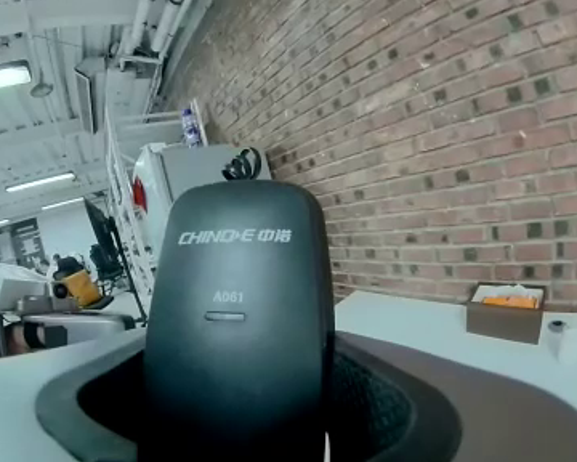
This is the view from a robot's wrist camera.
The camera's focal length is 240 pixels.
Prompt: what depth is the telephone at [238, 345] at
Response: 8 cm

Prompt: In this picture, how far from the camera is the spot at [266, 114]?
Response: 114 cm

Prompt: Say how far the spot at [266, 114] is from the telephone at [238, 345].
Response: 123 cm

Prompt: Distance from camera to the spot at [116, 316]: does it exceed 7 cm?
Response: yep

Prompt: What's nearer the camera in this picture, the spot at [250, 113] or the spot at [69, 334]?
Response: the spot at [69, 334]

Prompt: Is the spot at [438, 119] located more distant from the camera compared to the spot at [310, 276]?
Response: yep

